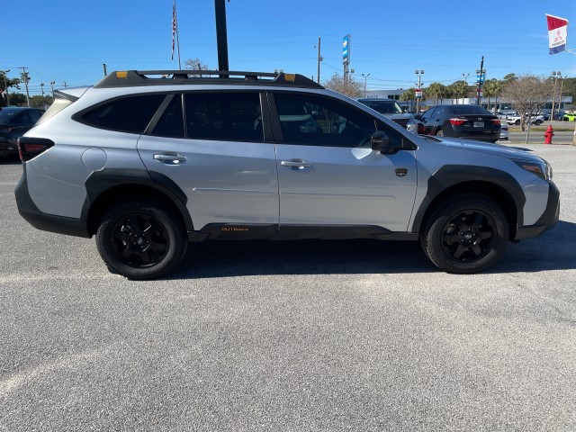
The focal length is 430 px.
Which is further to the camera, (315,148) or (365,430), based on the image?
(315,148)

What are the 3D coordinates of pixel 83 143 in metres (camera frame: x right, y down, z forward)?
(-1.83, -0.65, 3.86)

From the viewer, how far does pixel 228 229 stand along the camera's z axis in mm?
4102

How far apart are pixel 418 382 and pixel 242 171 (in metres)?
2.27

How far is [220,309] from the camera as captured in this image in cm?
359

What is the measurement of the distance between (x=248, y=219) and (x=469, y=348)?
215 cm

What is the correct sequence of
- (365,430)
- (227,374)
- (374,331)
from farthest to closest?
(374,331)
(227,374)
(365,430)

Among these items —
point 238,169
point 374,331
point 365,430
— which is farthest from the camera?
point 238,169

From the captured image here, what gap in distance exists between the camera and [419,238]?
4.35m

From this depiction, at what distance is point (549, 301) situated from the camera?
12.3 ft

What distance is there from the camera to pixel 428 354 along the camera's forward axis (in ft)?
9.67

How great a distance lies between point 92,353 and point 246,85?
2651mm

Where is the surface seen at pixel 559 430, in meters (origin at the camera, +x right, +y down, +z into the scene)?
(1.42, 1.12, 2.25)

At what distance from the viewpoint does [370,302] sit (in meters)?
3.71

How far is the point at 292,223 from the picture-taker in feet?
13.5

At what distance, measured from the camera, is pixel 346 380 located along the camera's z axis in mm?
2664

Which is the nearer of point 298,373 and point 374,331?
point 298,373

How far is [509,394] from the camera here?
2.54 metres

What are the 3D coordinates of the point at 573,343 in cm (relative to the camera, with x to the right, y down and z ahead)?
(204, 91, 308)

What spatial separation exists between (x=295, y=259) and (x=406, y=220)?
128cm

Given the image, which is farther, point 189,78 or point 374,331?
point 189,78

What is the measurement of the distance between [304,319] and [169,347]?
1.04 meters

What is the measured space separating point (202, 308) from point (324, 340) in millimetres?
1105
